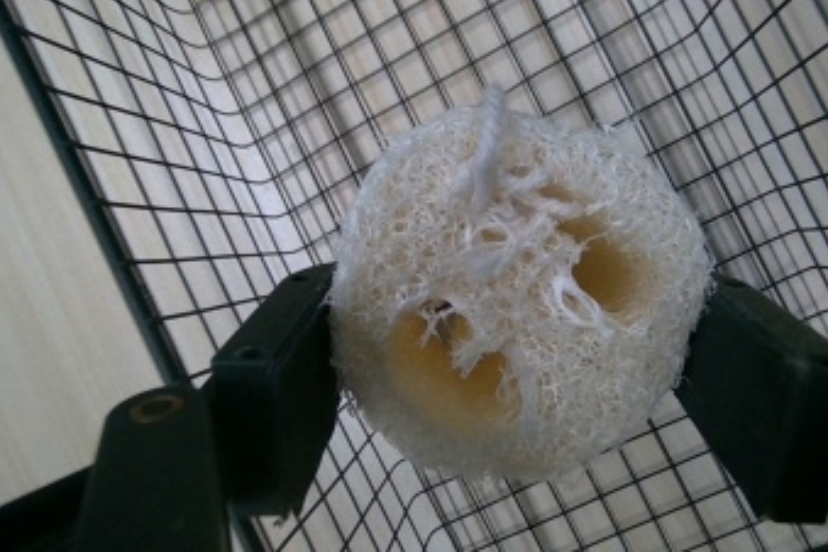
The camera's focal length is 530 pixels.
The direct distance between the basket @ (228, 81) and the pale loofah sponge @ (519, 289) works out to 0.158 m.
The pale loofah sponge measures 0.050 m across.
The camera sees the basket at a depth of 0.185 m.
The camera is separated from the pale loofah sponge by 0.071 m.
